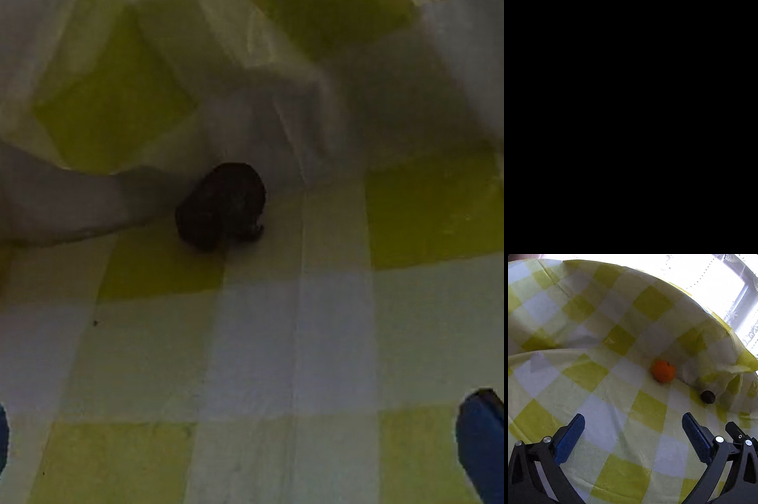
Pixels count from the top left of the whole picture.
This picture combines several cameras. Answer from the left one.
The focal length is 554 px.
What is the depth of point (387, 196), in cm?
22.0
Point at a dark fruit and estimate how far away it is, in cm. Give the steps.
Pixel: (220, 219)
Edges: (175, 218), (267, 195)
Size in pixels = sqrt((267 - 175)^2 + (218 - 195)^2) = 95 px
Real size: about 3.8 cm
Depth = focal length * real size / size in pixels = 554 * 3.8 / 95 = 22.2 cm
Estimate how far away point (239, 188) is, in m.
0.212
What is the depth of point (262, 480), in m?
0.149
